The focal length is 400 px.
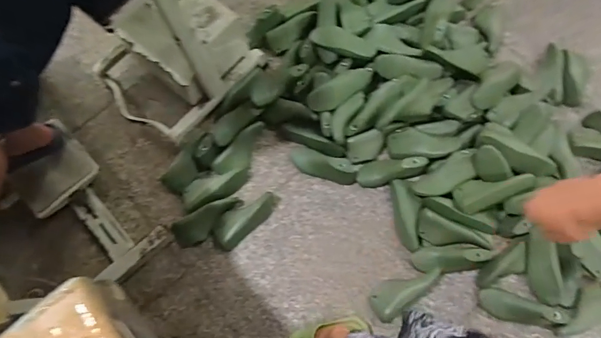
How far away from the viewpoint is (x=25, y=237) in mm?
1081

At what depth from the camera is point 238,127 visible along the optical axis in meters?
1.159

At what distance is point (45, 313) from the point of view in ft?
1.288

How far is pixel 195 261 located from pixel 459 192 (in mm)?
735

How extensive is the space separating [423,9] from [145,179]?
98.4 cm

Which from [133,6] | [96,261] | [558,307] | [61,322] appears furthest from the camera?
[96,261]

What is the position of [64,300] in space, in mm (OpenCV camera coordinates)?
(-235, 131, 394)

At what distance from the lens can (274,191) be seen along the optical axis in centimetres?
114.1

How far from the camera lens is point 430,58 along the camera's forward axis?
1165mm

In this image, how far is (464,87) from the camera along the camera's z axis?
1.139 meters

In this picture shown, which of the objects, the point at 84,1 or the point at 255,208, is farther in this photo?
the point at 255,208

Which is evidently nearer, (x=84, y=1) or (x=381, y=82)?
(x=84, y=1)

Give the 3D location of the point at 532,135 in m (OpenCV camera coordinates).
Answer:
(0.615, -0.089, 1.049)

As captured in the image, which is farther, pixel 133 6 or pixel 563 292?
pixel 563 292

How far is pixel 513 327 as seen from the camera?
0.996m

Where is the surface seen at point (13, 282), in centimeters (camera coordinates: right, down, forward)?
(-70.5, 27.8, 97.0)

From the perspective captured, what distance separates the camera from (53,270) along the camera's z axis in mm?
1061

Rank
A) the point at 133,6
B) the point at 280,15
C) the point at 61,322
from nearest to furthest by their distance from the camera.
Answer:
the point at 61,322 < the point at 133,6 < the point at 280,15

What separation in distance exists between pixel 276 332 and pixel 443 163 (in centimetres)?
62.7

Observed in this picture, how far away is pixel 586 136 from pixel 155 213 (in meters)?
1.284

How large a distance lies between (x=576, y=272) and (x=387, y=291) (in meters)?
0.482

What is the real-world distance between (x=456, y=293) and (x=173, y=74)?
96.3 cm

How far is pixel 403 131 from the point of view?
1.132 metres
